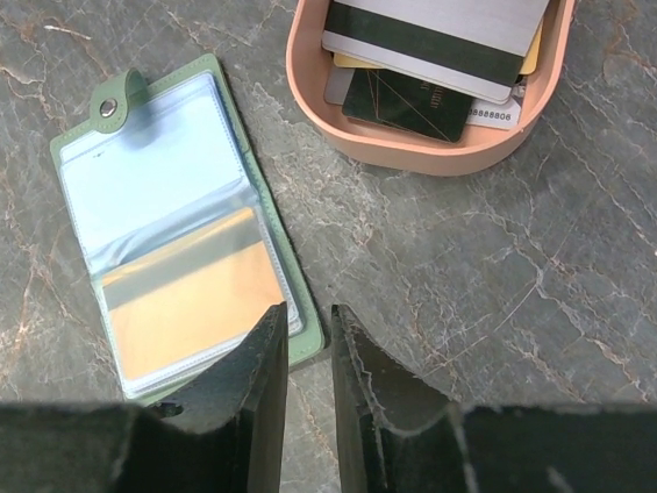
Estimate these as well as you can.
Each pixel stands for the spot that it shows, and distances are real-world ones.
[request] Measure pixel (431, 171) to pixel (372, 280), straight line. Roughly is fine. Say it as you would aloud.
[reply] five centimetres
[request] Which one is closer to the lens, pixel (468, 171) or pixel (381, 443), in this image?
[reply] pixel (381, 443)
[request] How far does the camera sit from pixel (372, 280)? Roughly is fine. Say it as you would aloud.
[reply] twenty-two centimetres
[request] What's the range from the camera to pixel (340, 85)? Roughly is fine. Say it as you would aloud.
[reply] twenty-three centimetres
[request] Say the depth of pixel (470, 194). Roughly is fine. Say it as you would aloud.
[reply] twenty-two centimetres
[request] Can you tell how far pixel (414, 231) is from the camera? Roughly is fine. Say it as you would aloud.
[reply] twenty-two centimetres
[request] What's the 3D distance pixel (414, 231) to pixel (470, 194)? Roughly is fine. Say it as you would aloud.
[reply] three centimetres
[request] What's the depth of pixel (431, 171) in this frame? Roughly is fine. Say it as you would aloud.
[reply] twenty-one centimetres
